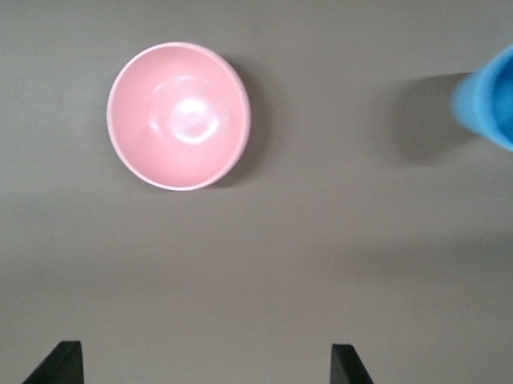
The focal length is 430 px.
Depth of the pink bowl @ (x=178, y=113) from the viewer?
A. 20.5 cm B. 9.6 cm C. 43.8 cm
C.
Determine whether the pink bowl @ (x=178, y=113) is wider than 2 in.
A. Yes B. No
A.
